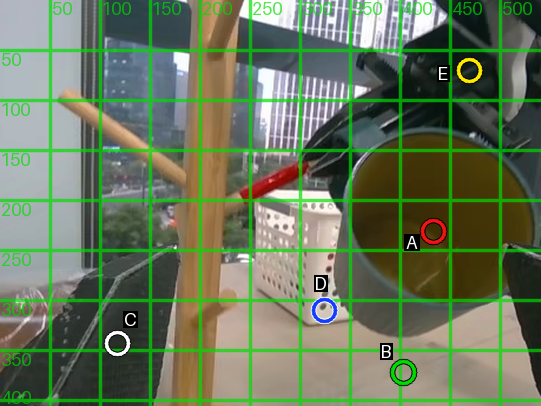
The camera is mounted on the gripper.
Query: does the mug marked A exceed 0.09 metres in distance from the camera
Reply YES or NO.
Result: YES.
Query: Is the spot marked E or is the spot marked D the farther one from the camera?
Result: The spot marked D.
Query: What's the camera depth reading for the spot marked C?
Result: 0.069 metres.
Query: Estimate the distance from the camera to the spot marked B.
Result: 0.436 metres.
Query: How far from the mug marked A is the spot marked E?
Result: 0.080 metres.
